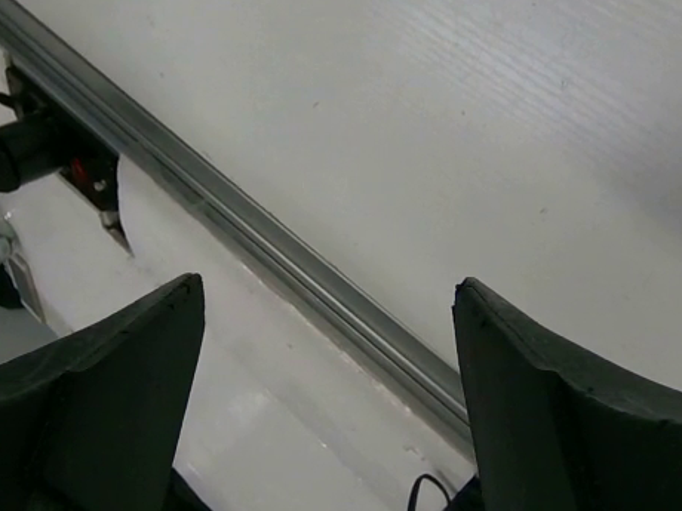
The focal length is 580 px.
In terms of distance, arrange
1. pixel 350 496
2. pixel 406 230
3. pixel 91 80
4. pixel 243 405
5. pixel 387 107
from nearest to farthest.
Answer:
pixel 387 107 → pixel 406 230 → pixel 91 80 → pixel 350 496 → pixel 243 405

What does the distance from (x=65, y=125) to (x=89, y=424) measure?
568 mm

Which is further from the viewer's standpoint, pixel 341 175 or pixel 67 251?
pixel 67 251

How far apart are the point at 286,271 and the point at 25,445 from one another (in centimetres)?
38.0

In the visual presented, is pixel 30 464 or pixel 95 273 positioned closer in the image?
pixel 30 464

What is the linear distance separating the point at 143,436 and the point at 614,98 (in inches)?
8.21

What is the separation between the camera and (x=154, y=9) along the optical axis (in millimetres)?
402

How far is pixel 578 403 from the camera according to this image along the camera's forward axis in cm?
7.2

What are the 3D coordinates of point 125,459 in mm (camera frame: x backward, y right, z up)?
(-102, -37, -35)

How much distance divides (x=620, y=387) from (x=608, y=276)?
0.205 m

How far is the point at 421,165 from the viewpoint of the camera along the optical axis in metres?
0.309

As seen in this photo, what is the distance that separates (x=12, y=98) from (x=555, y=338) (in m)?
0.686

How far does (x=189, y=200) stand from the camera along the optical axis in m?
0.503

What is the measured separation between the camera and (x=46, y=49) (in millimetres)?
550

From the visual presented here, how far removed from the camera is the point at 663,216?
23.5 centimetres

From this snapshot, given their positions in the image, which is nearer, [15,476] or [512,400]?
[15,476]

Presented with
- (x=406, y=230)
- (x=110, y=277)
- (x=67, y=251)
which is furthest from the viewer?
(x=67, y=251)

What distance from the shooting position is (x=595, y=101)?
0.230 metres

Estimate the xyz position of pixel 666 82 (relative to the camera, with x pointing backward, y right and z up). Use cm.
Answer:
(-20.9, 12.1, 6.4)

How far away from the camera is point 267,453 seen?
2.142ft

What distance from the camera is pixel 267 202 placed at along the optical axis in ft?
1.391

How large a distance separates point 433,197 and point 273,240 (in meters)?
0.167

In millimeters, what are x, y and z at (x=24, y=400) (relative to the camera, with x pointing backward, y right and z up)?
(-73, -39, -18)
